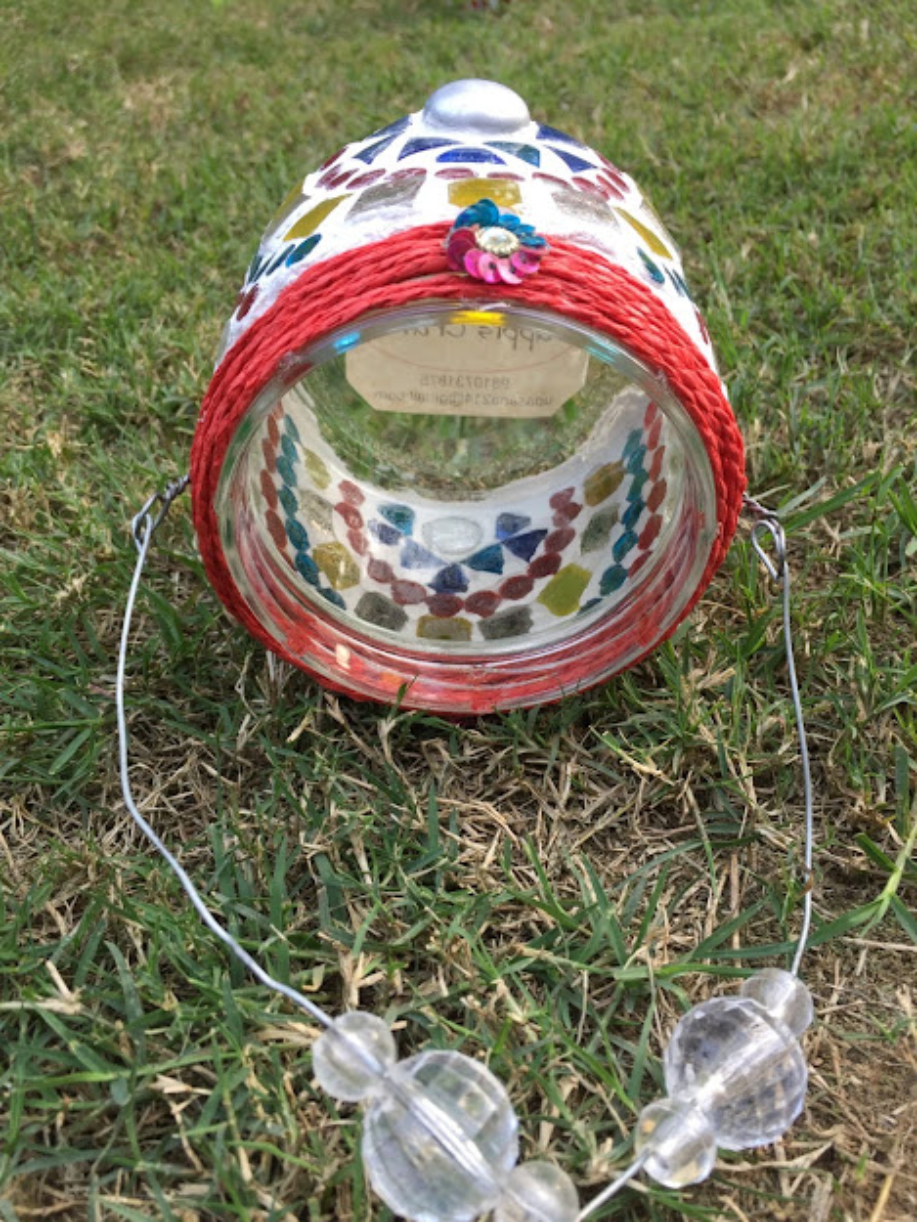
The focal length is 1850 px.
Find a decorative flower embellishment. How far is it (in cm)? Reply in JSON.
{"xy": [493, 245], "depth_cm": 32.2}
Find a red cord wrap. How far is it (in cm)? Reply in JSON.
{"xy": [435, 282], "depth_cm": 32.4}
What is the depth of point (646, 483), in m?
0.417
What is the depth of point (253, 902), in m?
0.357
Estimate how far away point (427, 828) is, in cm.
37.2
